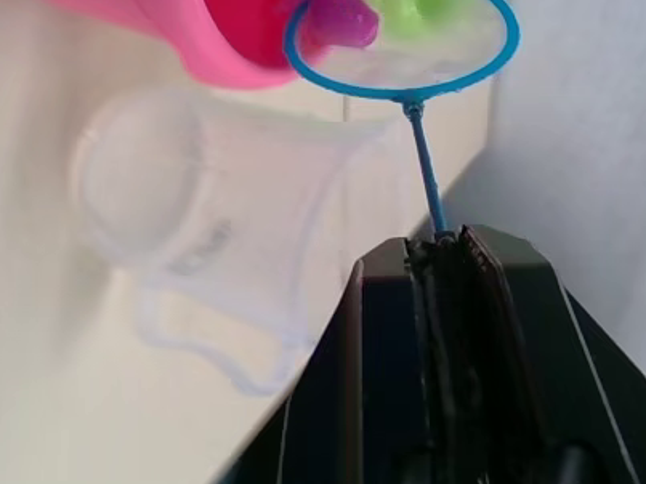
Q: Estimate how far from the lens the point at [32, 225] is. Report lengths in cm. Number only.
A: 26.9
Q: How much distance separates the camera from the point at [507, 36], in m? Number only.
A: 0.204
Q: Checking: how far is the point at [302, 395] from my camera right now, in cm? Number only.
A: 6.5
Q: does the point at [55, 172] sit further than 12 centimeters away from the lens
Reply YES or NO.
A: YES
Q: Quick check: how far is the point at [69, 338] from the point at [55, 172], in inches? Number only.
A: 3.2
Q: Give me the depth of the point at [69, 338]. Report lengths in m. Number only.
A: 0.303
